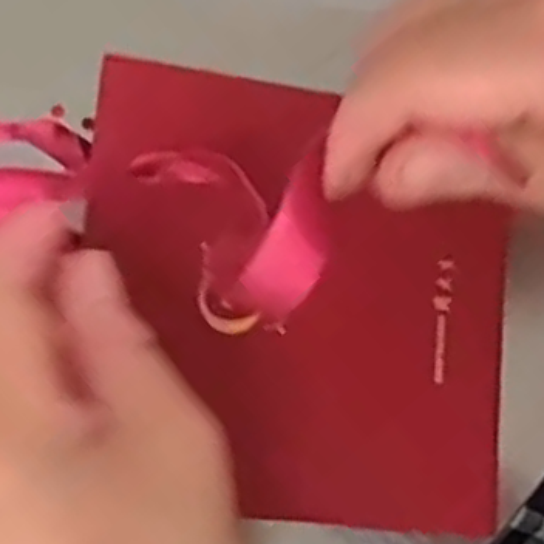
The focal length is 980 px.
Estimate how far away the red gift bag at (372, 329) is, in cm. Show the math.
Edge pixels: (296, 87), (296, 521)
Actual size ≈ 13.9 cm
Size in pixels = 521 − 87 = 434 px
Distance from the camera = focal length × actual size ÷ size in pixels = 980 × 13.9 ÷ 434 = 31.4 cm
